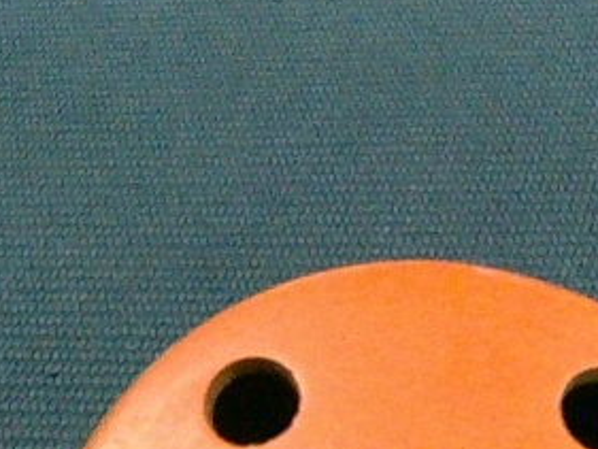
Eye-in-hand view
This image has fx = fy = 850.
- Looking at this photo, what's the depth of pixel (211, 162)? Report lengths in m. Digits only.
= 0.178
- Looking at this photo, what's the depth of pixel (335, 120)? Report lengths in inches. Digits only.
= 7.2
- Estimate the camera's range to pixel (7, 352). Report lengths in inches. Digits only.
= 6.1
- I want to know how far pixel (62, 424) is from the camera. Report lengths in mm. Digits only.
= 144
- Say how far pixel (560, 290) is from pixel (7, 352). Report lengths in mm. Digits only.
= 110
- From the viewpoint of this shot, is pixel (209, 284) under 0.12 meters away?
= No
